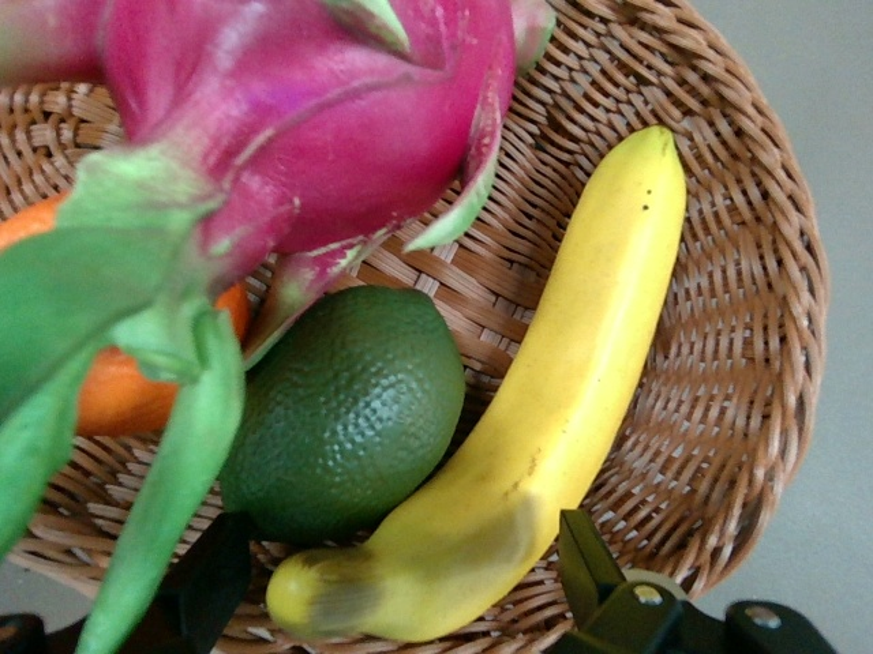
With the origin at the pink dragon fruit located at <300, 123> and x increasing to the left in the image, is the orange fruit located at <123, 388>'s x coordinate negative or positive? positive
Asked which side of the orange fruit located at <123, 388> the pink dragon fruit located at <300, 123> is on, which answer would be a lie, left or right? left
